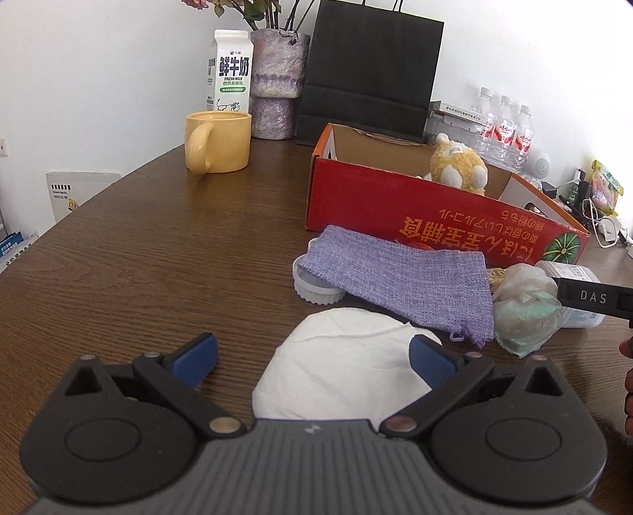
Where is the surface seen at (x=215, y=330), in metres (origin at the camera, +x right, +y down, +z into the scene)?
(-0.059, 0.043, 0.166)

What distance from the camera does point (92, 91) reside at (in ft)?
2.020

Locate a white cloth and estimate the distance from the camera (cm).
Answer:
(339,368), 13.8 cm

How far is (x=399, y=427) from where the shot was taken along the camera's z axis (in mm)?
57

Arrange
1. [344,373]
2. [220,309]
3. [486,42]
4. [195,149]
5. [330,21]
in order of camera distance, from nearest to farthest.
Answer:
[344,373] < [220,309] < [195,149] < [330,21] < [486,42]

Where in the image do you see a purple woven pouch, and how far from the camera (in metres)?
(396, 276), 0.218 metres

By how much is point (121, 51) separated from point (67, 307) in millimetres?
824

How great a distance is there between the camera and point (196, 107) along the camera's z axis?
656 mm

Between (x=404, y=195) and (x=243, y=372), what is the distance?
0.616 ft

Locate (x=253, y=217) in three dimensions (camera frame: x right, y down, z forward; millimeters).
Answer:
(-61, -39, 289)

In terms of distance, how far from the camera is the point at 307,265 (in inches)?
7.34

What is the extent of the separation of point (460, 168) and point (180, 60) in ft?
2.384

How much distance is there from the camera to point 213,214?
285 millimetres

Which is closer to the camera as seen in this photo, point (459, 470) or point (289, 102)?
point (459, 470)

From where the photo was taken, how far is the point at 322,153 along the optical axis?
25.8cm

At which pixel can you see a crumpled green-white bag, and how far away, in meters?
(524, 316), 0.160 meters

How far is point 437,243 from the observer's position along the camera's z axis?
0.268 metres

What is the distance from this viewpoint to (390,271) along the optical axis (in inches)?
8.74

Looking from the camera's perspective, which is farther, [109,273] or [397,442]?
[109,273]

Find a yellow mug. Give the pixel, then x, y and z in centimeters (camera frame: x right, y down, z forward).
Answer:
(219, 140), at (-12.5, -15.2, 35.6)

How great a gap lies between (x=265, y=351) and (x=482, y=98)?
2.378ft

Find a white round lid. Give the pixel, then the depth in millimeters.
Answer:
[315, 290], 189 millimeters
